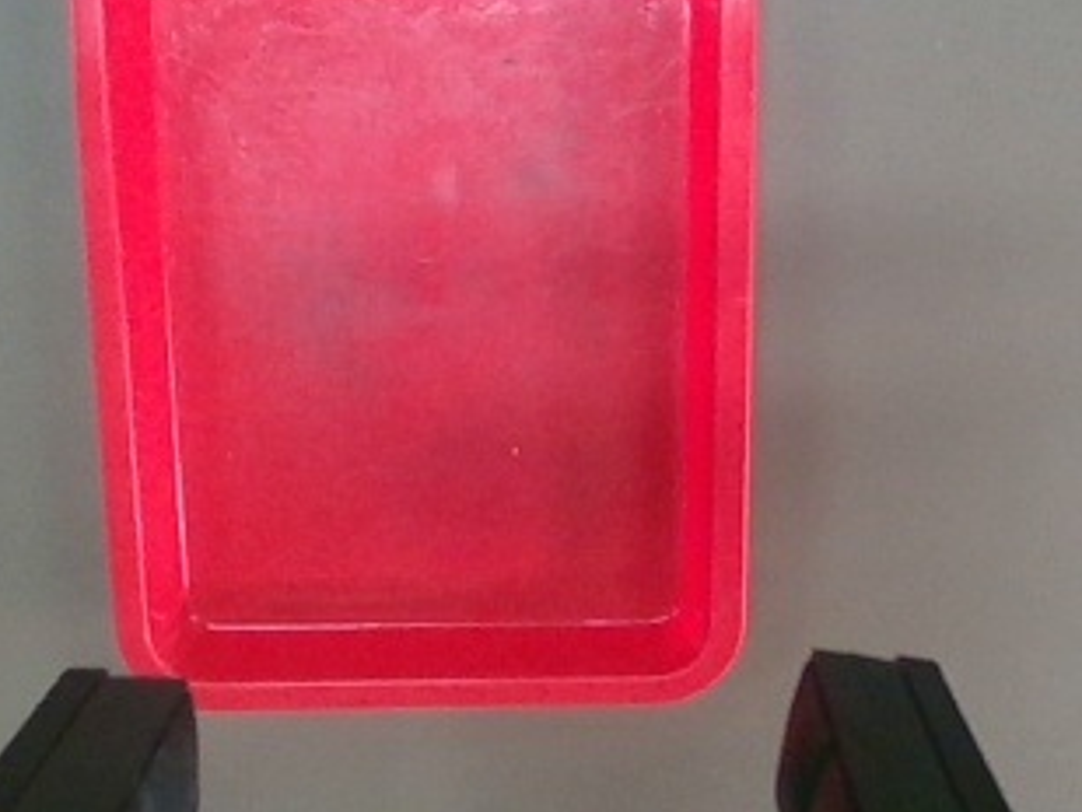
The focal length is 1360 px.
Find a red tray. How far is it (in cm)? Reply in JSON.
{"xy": [418, 159], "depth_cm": 55.9}
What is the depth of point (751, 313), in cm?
54.6
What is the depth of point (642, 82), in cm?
55.5
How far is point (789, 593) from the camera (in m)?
0.601
